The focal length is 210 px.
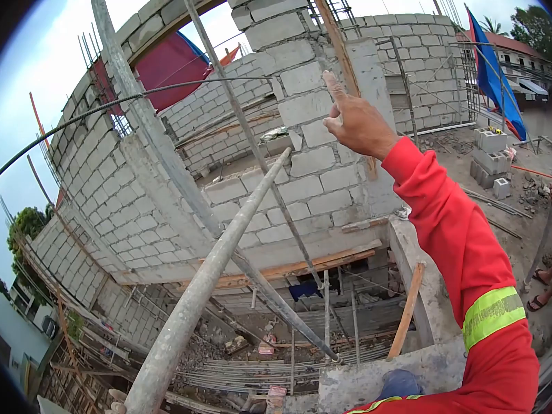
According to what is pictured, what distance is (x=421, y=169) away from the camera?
20.8 cm

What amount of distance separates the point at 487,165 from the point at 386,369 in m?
2.258

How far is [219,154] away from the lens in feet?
18.194

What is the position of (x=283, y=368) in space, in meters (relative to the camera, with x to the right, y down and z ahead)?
(0.102, 3.479, 3.600)

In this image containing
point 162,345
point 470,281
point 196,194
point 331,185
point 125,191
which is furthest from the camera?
point 125,191

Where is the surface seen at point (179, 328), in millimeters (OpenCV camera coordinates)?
(-155, 187, 267)

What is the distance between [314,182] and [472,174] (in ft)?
7.008

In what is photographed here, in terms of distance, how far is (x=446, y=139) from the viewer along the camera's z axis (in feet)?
8.172

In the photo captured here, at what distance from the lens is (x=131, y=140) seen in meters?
1.748

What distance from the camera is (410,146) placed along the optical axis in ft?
0.746

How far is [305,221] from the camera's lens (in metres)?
2.151

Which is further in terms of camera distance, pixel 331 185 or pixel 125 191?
pixel 125 191

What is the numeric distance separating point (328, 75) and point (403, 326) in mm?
1528

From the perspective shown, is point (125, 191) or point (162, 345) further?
point (125, 191)

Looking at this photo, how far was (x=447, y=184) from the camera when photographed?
0.199m

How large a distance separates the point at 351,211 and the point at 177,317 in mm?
1921

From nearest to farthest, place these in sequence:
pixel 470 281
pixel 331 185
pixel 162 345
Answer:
pixel 470 281, pixel 162 345, pixel 331 185

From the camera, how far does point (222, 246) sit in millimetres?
474

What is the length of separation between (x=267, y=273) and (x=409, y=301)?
5.692ft

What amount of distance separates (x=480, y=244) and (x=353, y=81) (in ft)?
4.750

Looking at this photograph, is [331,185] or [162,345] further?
[331,185]

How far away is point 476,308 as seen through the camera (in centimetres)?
13.3

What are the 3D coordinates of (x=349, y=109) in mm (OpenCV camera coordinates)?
(99, -134, 257)
